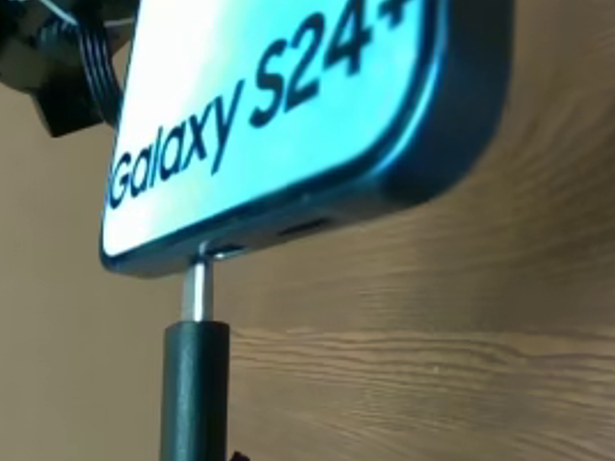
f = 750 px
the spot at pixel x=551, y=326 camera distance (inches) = 15.7
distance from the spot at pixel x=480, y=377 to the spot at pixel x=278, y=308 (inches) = 11.0
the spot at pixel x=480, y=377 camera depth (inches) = 17.2
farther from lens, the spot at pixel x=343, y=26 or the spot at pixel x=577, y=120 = spot at pixel x=577, y=120
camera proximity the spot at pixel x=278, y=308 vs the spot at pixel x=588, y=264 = spot at pixel x=588, y=264
